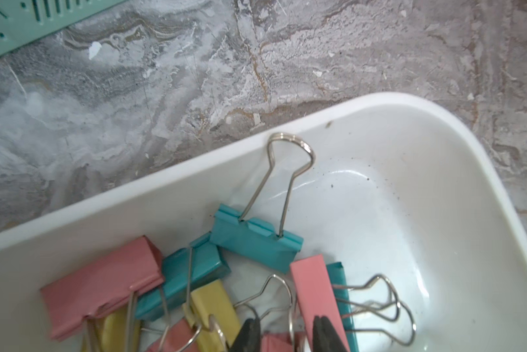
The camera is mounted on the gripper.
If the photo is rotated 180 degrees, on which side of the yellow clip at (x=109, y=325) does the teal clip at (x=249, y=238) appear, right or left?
Left.

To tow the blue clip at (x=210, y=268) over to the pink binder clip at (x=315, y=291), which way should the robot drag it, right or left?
Right.

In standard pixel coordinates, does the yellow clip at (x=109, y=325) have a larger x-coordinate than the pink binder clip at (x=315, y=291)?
No.

